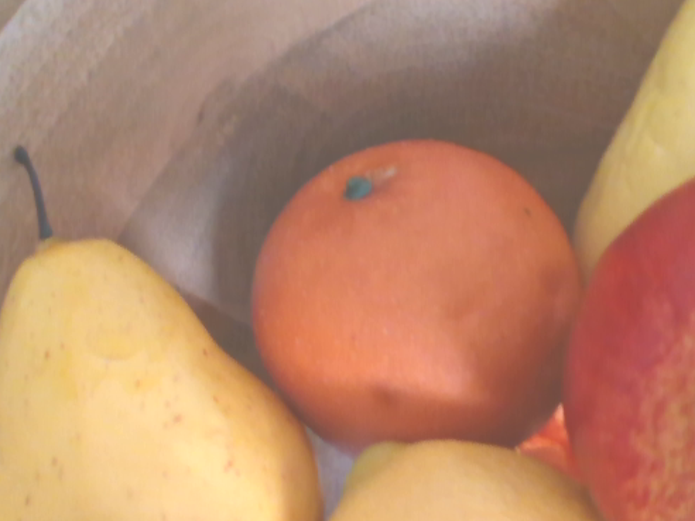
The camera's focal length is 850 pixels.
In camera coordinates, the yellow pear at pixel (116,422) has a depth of 147 mm.
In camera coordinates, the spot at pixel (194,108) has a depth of 186 mm.
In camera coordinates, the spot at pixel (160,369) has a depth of 153 mm.
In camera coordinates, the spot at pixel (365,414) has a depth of 159 mm.
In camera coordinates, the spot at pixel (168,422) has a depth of 148 mm.
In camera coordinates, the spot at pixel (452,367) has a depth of 153 mm.
